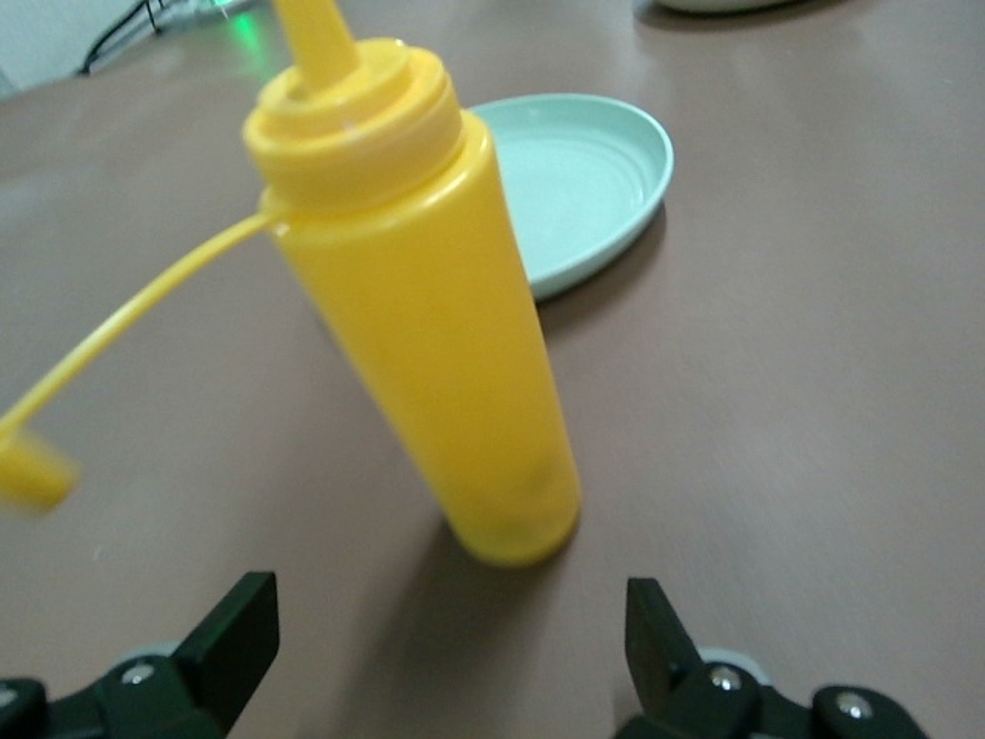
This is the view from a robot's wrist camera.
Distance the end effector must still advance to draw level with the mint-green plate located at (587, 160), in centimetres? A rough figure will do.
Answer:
20 centimetres.
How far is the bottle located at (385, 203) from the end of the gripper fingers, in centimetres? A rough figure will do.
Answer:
11 centimetres.
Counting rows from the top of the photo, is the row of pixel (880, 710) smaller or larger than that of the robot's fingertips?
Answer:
Larger.
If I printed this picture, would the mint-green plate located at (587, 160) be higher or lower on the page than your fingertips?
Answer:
Higher.
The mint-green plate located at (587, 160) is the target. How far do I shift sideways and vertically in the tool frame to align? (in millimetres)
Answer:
65 millimetres to the right and 160 millimetres up.
